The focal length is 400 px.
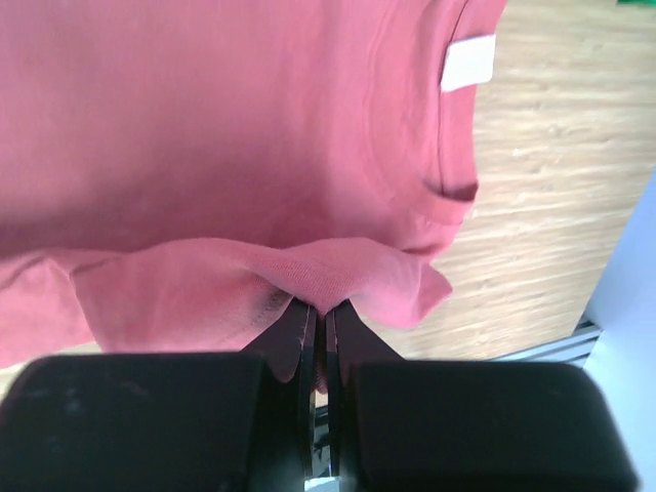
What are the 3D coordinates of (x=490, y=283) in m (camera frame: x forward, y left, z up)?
(0.377, -0.152, -0.036)

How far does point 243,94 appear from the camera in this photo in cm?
21.8

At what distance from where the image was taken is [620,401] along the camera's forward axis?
1.670 ft

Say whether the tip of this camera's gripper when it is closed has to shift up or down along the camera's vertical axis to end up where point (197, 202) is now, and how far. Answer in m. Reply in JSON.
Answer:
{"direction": "up", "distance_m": 0.044}

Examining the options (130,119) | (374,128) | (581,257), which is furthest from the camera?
(581,257)

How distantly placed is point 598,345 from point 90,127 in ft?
1.98

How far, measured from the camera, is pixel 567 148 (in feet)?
1.06

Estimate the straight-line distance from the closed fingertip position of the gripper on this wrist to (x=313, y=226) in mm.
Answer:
130

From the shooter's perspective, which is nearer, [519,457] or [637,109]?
[519,457]

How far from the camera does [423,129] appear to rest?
266 millimetres

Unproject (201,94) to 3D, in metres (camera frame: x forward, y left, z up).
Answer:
(0.211, 0.068, 0.080)

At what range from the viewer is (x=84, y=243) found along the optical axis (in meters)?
0.23

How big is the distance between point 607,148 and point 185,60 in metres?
0.34

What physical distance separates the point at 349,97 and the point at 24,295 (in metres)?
0.21

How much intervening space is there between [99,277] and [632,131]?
0.42 m

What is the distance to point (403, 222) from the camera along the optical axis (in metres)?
0.29

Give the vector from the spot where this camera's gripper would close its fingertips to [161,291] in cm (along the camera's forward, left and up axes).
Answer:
(4.4, 7.8, -0.4)

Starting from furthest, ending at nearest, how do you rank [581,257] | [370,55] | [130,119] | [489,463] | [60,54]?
1. [581,257]
2. [370,55]
3. [130,119]
4. [60,54]
5. [489,463]

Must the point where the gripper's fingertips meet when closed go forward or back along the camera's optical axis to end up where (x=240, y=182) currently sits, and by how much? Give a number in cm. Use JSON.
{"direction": "forward", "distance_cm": 9.5}

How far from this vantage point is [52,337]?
9.17 inches

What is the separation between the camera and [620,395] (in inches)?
19.99

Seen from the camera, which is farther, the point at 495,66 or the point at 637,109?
the point at 637,109

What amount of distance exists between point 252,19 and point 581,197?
1.058 ft

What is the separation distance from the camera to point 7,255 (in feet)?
0.71

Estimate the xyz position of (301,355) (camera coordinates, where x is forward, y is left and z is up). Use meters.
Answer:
(0.080, 0.006, -0.022)

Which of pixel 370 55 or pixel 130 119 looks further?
pixel 370 55

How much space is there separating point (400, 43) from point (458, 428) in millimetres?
243
